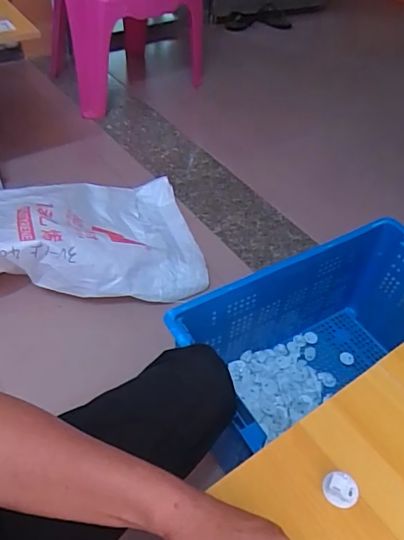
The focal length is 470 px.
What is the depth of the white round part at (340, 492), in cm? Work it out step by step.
Opposite edges: (340, 470), (340, 509)
Actual span ≈ 3.6 cm
Apparent span = 509 − 470 = 39 px
Depth = focal length × actual span ÷ apparent span = 470 × 3.6 ÷ 39 = 43.4 cm
